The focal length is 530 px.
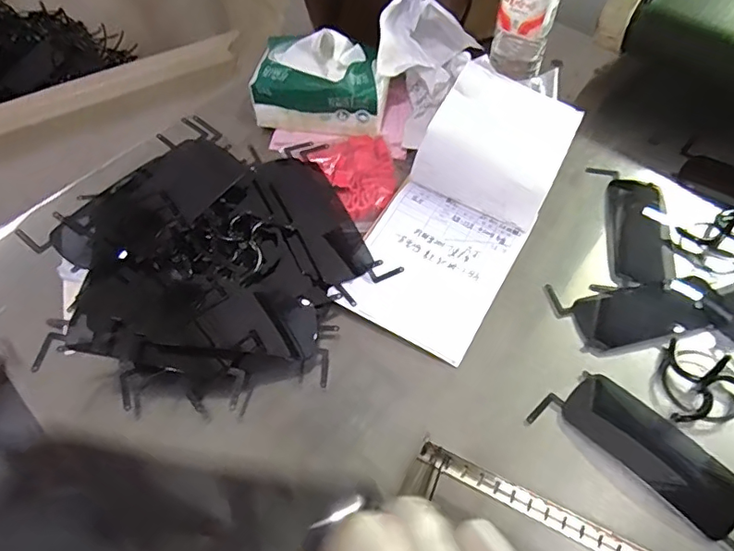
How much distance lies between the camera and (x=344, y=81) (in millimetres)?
615

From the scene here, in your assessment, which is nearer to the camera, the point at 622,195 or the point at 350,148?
the point at 350,148

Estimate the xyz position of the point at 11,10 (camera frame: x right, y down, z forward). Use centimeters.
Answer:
(-88.3, -65.8, 131.0)

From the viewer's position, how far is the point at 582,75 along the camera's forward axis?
75.3 centimetres

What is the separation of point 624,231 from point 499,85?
341 mm

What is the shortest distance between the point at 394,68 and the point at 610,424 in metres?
0.492

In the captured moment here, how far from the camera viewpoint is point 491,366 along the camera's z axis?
49.4 centimetres

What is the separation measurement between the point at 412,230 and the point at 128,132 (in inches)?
26.72

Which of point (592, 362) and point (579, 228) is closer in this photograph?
point (592, 362)

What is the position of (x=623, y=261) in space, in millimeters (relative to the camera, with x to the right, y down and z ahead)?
(389, -22, 801)

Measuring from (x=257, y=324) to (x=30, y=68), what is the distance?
976 mm

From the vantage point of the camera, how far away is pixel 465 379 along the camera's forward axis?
1.606 ft

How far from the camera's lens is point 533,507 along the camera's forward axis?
1.219ft

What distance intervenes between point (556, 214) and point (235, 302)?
404mm

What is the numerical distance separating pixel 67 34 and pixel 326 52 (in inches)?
44.91

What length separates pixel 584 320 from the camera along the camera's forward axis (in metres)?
0.753

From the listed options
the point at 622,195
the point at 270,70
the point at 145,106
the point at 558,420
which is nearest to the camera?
the point at 558,420

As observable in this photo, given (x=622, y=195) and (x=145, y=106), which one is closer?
(x=622, y=195)

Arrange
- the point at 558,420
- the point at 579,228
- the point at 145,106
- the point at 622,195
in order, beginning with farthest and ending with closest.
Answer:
the point at 145,106, the point at 622,195, the point at 579,228, the point at 558,420

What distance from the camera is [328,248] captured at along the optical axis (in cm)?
81.1

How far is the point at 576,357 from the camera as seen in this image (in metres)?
0.495

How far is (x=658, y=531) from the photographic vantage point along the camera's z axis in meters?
0.414

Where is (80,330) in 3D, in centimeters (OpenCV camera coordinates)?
(-28.9, 5.6, 53.3)
